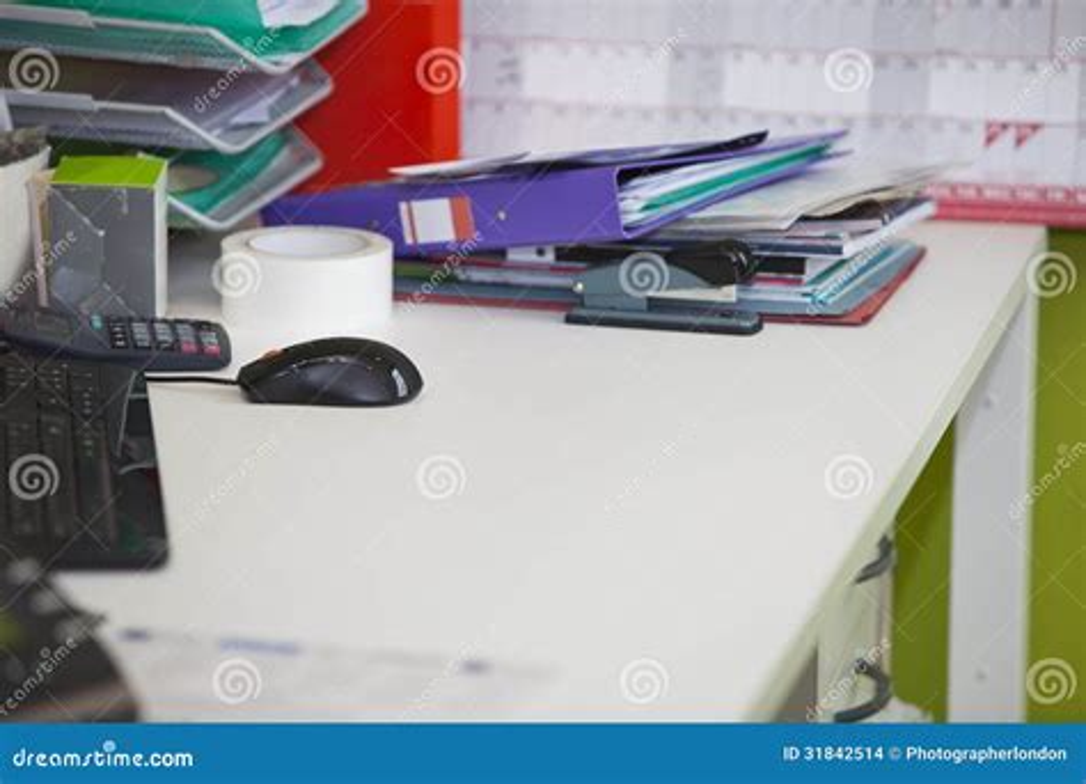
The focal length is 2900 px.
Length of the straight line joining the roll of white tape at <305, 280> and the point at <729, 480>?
distance from the roll of white tape at <305, 280> to the point at <729, 480> is roughly 1.4 feet

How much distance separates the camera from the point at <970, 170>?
Seen from the camera, the point at <970, 170> lies at a depth of 7.6 feet.

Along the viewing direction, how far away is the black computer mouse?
The camera's distance to the black computer mouse comes out to 5.6 feet.

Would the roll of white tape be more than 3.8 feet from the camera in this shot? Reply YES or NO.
YES

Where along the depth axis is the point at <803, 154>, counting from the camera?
Measured from the camera, the point at <803, 154> is 7.0 feet away.

